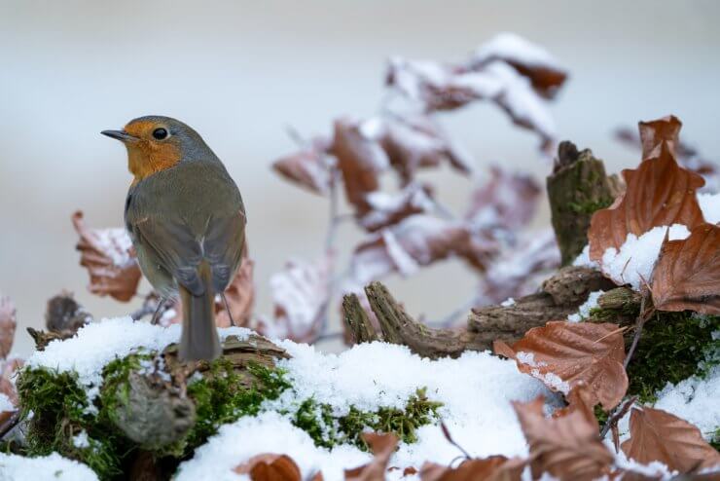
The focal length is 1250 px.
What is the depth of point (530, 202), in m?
0.925
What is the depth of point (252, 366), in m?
0.549
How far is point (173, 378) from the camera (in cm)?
51.3
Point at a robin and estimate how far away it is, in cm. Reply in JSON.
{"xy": [183, 223], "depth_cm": 65.7}
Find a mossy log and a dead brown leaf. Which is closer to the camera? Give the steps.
Mossy log: pixel (479, 319), depth: about 62.1 cm
Dead brown leaf: pixel (418, 247), depth: about 79.5 cm
Compare the depths: 62.1 < 79.5
Closer: mossy log
